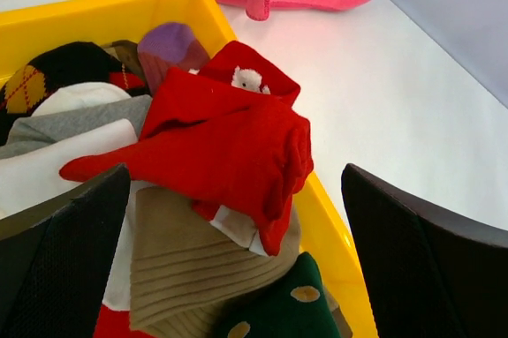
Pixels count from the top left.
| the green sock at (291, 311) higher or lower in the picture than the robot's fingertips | lower |
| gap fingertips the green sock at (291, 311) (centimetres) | 9.9 |
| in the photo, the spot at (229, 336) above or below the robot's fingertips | below |
